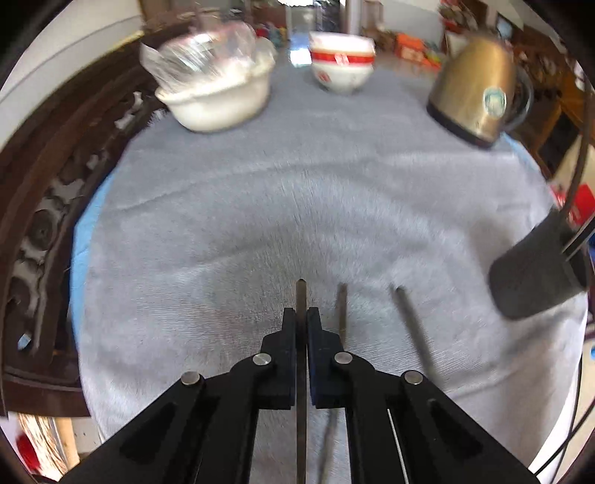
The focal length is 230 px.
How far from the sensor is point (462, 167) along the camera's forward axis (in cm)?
24.8

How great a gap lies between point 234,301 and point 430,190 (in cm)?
24.1

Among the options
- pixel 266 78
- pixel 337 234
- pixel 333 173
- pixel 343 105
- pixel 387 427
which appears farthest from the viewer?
pixel 343 105

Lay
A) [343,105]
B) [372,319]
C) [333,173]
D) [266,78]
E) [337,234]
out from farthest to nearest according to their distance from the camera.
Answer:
1. [343,105]
2. [266,78]
3. [333,173]
4. [337,234]
5. [372,319]

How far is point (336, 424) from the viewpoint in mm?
134

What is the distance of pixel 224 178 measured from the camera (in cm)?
24.5

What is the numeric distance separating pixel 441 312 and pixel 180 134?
42.6 cm

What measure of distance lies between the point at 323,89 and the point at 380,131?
165 mm

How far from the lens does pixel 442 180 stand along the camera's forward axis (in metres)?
0.234

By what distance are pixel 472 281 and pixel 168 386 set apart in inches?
11.68

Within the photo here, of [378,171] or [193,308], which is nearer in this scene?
[193,308]

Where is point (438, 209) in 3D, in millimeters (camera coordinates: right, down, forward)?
(157, -52, 215)

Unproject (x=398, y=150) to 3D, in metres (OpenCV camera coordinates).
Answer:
(0.133, -0.138, 0.257)

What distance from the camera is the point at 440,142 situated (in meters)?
0.273

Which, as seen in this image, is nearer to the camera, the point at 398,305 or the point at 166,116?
the point at 398,305

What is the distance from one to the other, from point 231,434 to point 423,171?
0.304 meters

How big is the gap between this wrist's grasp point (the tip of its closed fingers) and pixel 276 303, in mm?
51

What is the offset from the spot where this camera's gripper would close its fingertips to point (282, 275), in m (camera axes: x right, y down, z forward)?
(-0.012, -0.018, 0.059)

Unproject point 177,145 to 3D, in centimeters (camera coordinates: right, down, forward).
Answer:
(-18.5, -17.1, 28.8)

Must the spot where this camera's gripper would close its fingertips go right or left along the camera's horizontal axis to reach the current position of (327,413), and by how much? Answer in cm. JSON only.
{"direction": "right", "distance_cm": 2.3}

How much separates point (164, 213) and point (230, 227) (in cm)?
9.1

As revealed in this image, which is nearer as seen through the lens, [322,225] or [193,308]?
[193,308]

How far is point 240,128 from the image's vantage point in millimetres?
293

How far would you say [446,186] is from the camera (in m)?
0.230

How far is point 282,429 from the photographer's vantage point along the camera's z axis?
13.4 centimetres

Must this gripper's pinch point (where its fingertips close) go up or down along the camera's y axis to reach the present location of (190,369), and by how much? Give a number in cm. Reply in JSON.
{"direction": "down", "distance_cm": 5.8}

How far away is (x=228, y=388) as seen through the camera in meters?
0.063
